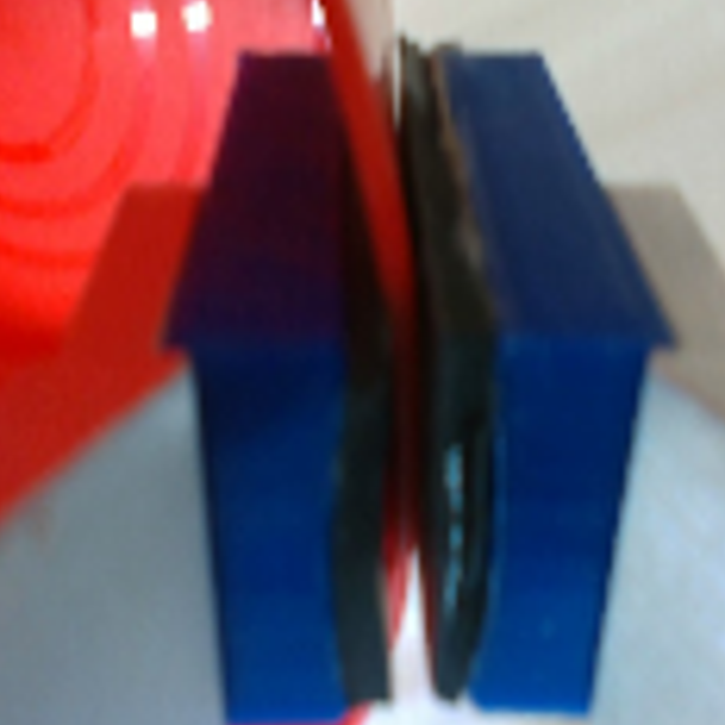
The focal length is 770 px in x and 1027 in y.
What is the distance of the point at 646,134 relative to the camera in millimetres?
197

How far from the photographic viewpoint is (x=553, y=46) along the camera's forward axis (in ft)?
0.598

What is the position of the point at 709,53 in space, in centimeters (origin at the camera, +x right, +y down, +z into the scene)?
(8.3, -5.6, 18.7)

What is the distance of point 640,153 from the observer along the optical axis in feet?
0.656

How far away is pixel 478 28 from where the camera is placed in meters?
0.177

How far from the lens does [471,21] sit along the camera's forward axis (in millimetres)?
176

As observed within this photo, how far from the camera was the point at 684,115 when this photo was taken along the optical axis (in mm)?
196

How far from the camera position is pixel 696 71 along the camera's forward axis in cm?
19.0

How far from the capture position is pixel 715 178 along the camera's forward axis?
20.7 centimetres

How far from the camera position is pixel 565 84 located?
187 millimetres
